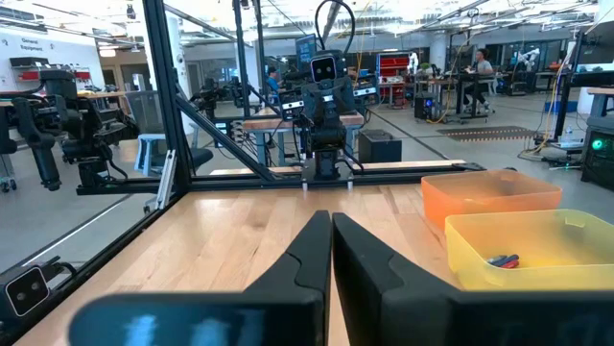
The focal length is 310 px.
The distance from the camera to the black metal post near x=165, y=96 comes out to 0.71 meters.
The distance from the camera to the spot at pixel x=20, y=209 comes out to 2.86 meters.
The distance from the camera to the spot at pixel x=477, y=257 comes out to 0.34 meters.
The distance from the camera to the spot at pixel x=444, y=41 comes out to 4.68 meters.
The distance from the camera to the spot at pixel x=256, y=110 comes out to 2.44 meters.
